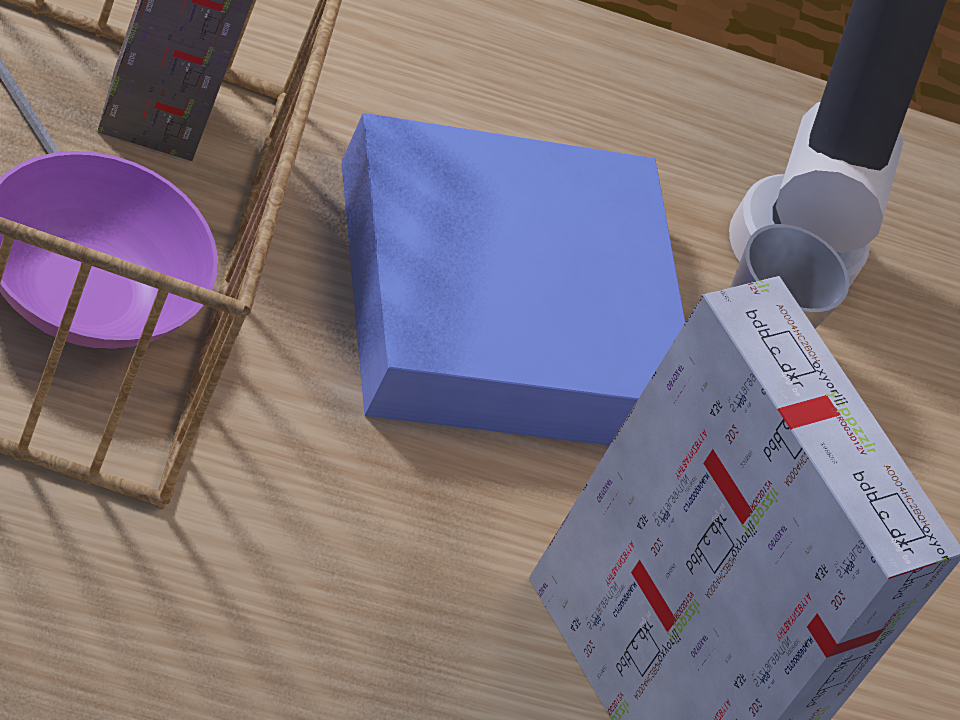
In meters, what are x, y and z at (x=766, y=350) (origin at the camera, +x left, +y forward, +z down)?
(-0.164, 1.609, -0.005)

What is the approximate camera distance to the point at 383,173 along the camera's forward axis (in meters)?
1.948

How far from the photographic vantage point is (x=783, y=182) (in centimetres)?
202.0

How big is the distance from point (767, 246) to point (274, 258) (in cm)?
35.6

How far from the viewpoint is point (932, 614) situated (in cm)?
193.9

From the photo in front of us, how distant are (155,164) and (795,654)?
615 mm

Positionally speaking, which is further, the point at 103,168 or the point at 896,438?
the point at 896,438

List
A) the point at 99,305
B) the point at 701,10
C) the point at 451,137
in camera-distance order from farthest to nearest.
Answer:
the point at 701,10 → the point at 451,137 → the point at 99,305

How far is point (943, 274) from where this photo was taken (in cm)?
215.6

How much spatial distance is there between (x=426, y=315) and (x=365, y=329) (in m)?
0.049

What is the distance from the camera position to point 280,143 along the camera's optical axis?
1.863 meters

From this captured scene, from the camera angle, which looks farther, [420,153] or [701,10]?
[701,10]

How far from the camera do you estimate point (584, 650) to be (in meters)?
1.804

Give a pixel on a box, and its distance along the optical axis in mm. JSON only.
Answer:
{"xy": [506, 279], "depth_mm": 1924}

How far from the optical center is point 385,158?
1957 millimetres

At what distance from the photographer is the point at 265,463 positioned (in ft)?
6.003

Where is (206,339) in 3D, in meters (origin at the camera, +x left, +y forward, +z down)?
(0.182, 1.865, -0.014)

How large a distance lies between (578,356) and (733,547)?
292 mm
